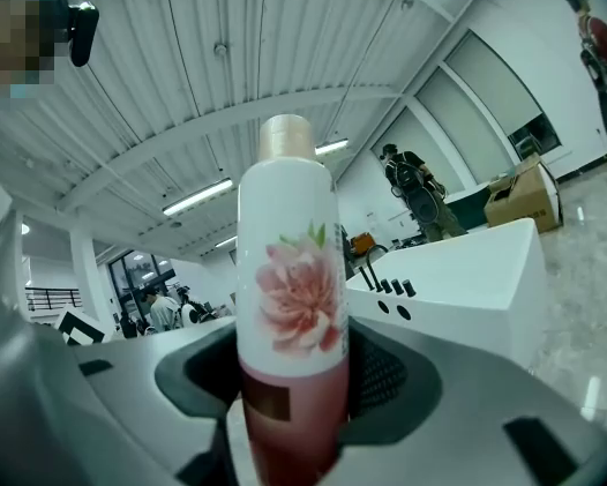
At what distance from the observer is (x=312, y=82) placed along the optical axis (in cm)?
189.1

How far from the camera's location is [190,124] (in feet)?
5.114

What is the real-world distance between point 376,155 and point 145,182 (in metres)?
5.187

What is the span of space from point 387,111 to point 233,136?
130.97 inches

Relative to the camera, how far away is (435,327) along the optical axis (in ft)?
2.384

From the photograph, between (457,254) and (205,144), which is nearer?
(457,254)

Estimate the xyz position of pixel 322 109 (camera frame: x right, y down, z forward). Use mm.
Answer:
(352, -2306, 2530)

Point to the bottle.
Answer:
(293,307)

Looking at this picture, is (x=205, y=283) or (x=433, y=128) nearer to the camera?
(x=433, y=128)

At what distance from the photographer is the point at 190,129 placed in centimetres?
157.0

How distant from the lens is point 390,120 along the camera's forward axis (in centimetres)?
331.5

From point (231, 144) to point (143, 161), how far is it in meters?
1.307

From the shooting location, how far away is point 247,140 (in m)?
2.427

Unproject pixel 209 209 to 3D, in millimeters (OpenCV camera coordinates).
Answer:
(-2095, -731, 3533)

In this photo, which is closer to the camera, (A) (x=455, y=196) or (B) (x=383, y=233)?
(A) (x=455, y=196)

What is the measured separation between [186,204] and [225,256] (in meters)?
3.877

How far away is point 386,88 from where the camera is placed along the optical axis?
249.9 centimetres

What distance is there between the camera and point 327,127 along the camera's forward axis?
3114 millimetres
